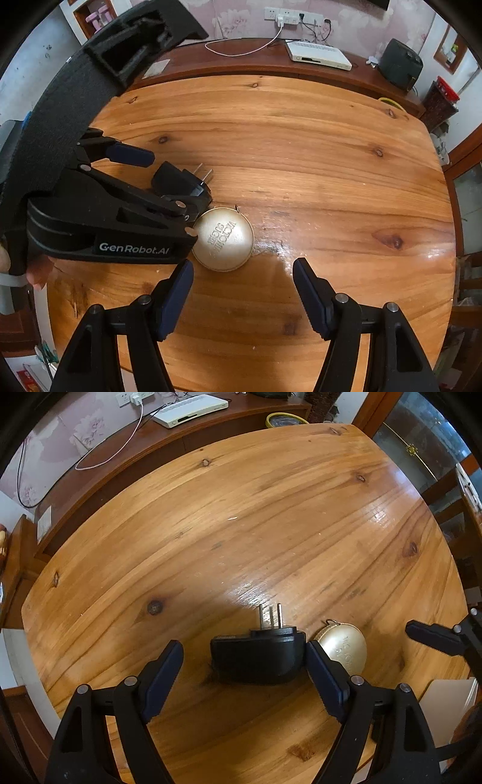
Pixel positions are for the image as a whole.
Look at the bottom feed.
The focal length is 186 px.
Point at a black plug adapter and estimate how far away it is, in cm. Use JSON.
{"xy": [256, 657], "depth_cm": 10.3}
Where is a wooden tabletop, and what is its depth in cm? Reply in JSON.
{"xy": [241, 519], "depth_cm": 14.2}
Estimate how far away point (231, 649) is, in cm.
10.4
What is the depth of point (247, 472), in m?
0.151
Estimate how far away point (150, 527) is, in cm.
13.7
